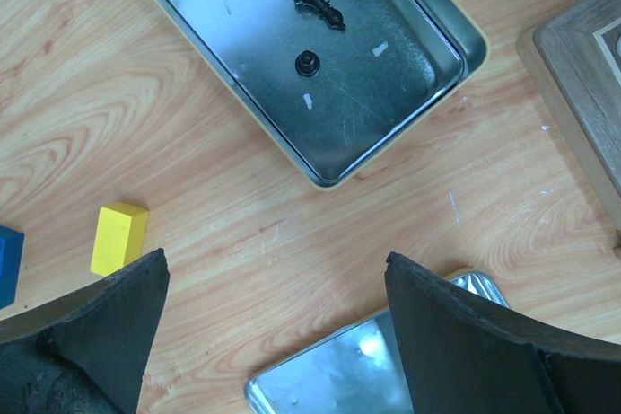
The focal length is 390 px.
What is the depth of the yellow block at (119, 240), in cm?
26.6
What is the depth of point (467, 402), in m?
0.09
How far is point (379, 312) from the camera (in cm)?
27.1
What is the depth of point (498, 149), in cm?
24.2
